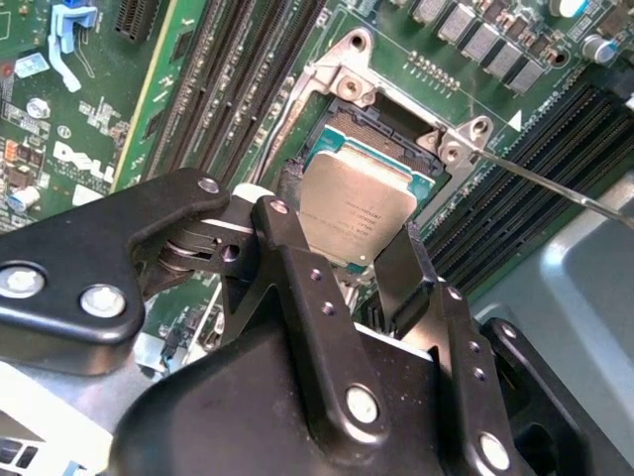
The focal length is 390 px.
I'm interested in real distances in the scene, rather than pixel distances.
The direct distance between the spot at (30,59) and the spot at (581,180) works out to 0.214 metres.
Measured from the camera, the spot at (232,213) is 0.108 metres away.
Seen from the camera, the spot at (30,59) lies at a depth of 0.140 metres.
